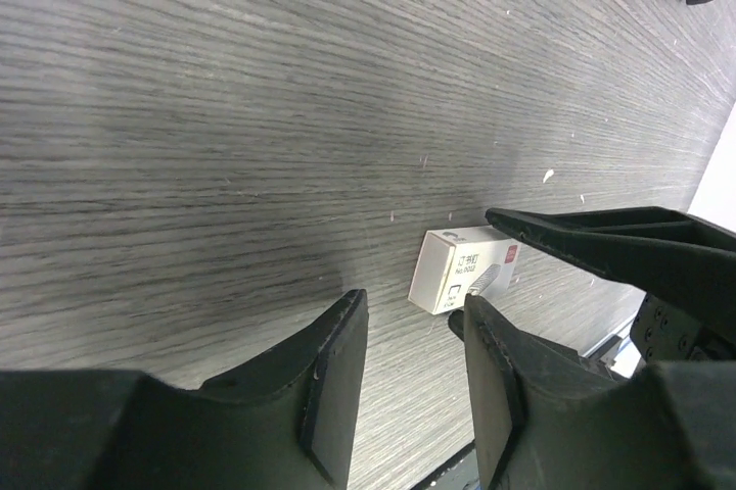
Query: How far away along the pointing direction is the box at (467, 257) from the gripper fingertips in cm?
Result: 2.5 cm
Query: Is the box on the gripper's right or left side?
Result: Right
